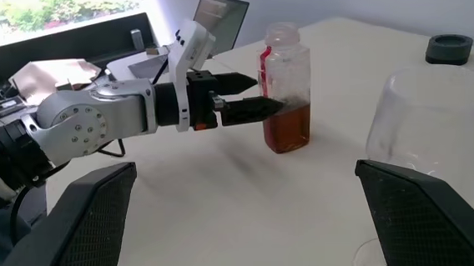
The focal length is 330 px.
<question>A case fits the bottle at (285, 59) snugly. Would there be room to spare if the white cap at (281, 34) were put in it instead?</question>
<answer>yes</answer>
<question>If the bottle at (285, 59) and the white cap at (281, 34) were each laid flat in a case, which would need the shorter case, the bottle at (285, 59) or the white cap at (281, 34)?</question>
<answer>the white cap</answer>
